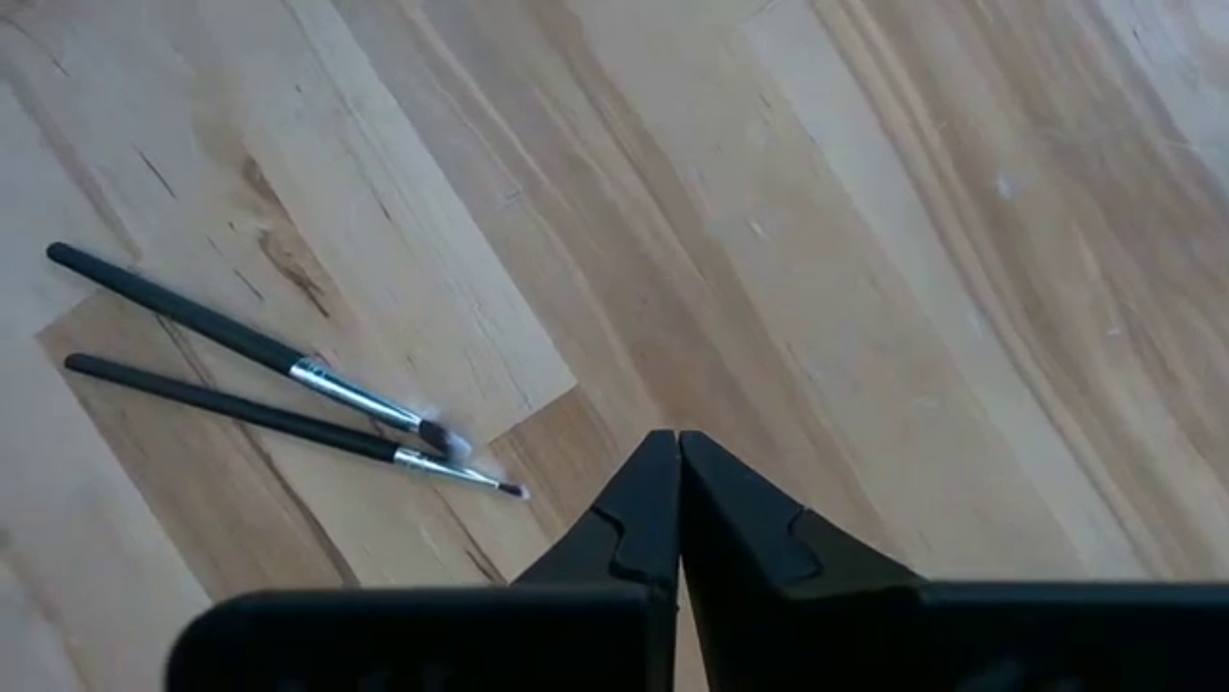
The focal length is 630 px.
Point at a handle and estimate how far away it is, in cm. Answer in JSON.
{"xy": [139, 289], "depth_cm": 18.0}
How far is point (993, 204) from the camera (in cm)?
16.2
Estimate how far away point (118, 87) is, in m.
0.179
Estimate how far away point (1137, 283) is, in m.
0.160
